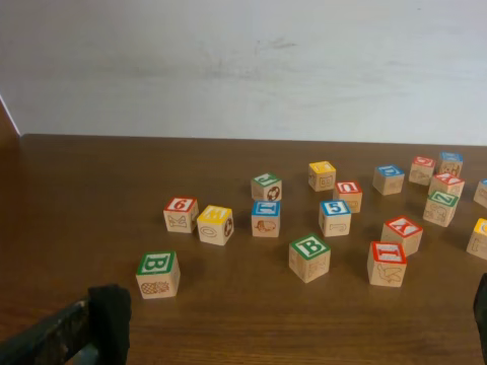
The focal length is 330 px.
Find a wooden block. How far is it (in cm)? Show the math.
Location: (157, 272)
Edges: (158, 251), (158, 297)
Span in the image = 297 - 251 = 46 px
True span ~ 4.1 cm
Distance from the camera = focal length * true span / span in the image = 330 * 4.1 / 46 = 29.4 cm
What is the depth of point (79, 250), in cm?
35.6
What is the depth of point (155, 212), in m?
0.421
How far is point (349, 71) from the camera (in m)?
0.558
